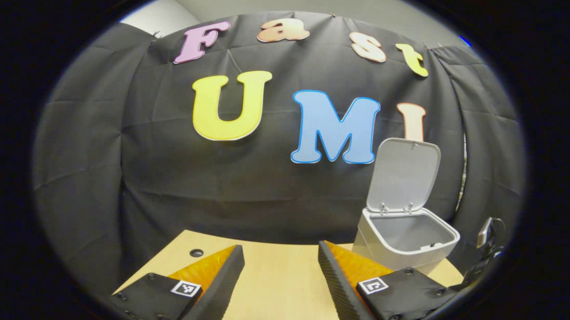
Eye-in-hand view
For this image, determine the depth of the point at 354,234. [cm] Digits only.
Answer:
70.1
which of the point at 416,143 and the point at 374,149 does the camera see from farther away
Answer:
point at 374,149
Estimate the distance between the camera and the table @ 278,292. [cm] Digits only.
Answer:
34.0
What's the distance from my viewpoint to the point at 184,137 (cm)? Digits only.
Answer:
62.1
